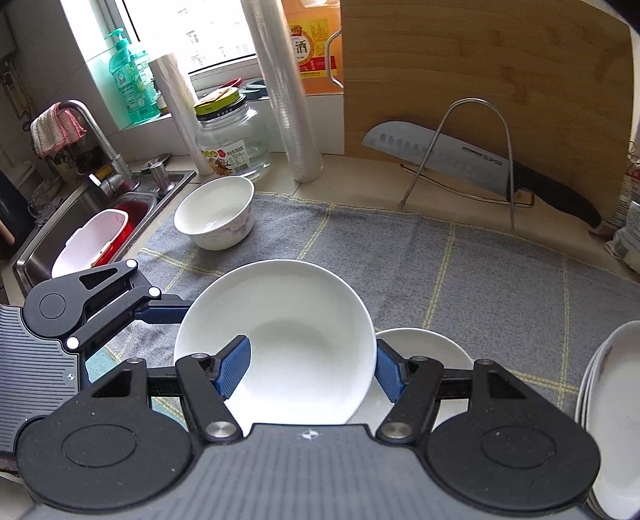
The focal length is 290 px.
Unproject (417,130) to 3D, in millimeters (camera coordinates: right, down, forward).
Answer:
(115, -153, 274)

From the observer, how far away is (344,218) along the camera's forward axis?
13.89 inches

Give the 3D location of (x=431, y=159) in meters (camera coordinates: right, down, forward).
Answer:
(0.133, -0.127, 0.291)

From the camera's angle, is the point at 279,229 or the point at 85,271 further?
the point at 279,229

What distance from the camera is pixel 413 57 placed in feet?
0.776

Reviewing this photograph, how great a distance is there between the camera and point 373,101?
0.943 ft

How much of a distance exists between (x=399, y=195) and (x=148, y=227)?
40.0 centimetres

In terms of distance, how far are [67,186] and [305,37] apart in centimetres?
100.3

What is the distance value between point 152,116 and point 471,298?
30.34 inches

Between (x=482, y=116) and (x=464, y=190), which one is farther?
(x=464, y=190)

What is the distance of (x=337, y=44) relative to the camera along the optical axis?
0.313 meters

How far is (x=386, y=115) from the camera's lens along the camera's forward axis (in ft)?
0.951

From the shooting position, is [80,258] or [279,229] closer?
[279,229]

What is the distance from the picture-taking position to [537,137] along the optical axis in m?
0.216

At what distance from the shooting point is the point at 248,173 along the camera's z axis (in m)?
0.441

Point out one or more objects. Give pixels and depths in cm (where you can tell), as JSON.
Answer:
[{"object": "sink", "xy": [81, 220], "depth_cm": 70.7}, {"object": "wire rack", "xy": [509, 151]}, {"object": "oil bottle", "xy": [308, 48], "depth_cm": 32.5}, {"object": "knife", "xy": [440, 156], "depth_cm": 28.1}, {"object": "plastic-wrap roll", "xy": [288, 100], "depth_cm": 32.7}, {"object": "glass jar", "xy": [231, 136]}]

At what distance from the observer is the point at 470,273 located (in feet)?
0.883

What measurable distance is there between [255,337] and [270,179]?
33.8cm
